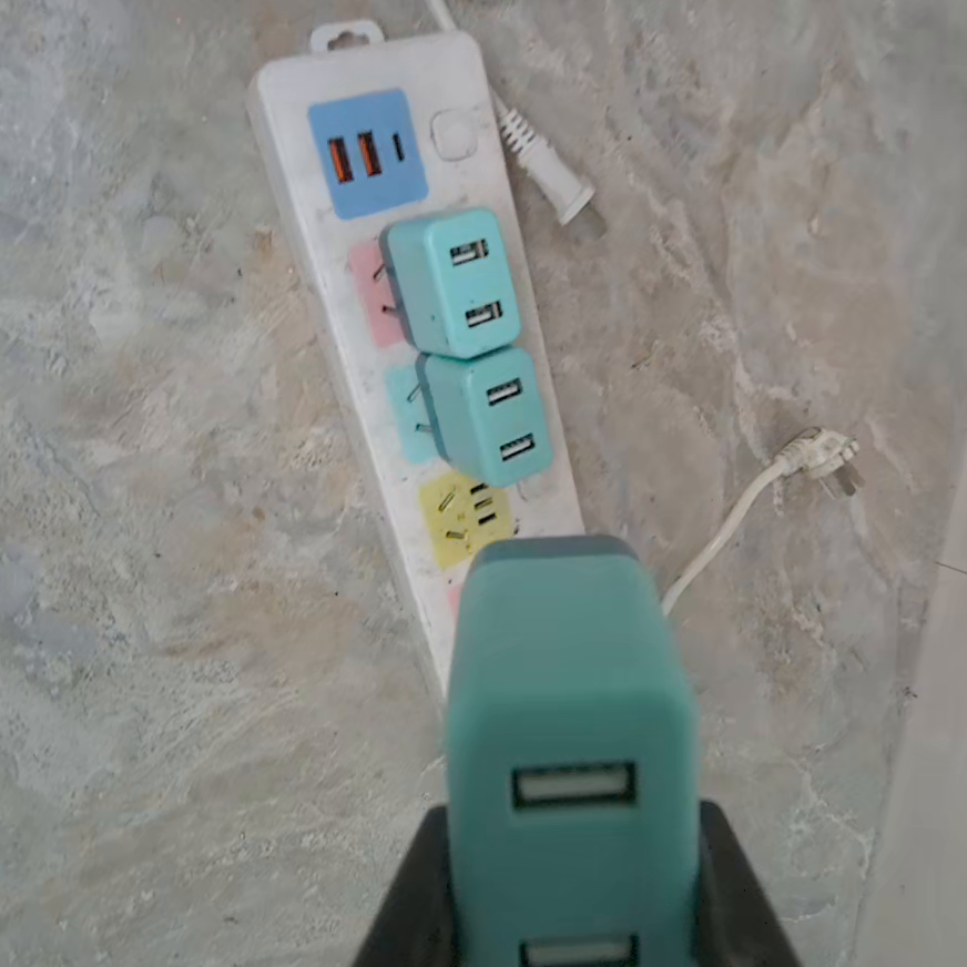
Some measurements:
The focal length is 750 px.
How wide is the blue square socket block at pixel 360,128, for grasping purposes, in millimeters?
Approximately 34 mm.
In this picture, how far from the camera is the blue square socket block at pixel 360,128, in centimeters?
The blue square socket block at pixel 360,128 sits about 25.8 cm away.
